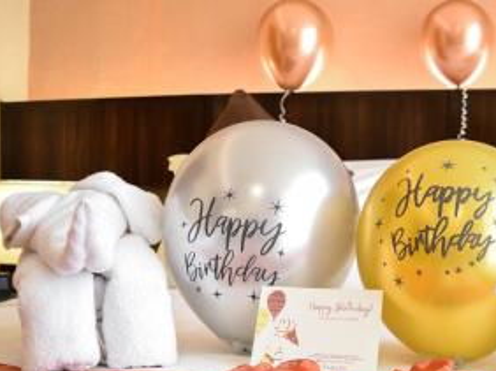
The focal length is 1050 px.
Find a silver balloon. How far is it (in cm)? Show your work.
Position in the image: (257, 222)
Opposite edges: (192, 308), (319, 139)
Span in the image = sqrt((319 - 192)^2 + (308 - 139)^2) = 211 px
Real span ≈ 31.0 cm
Depth = focal length * real span / span in the image = 1050 * 31.0 / 211 = 154.3 cm
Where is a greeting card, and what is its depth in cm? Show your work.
Position in the image: (320, 329)
Opposite edges: (257, 320), (379, 336)
Span in the image = sqrt((379 - 257)^2 + (336 - 320)^2) = 123 px
Real span ≈ 17.0 cm
Depth = focal length * real span / span in the image = 1050 * 17.0 / 123 = 145.1 cm
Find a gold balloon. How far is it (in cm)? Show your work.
Position in the image: (454, 247)
Opposite edges: (440, 356), (470, 141)
Span in the image = sqrt((470 - 440)^2 + (356 - 141)^2) = 217 px
Real span ≈ 29.9 cm
Depth = focal length * real span / span in the image = 1050 * 29.9 / 217 = 144.7 cm
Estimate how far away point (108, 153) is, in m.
2.781
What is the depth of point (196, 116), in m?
2.664
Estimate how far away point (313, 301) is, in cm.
148.8
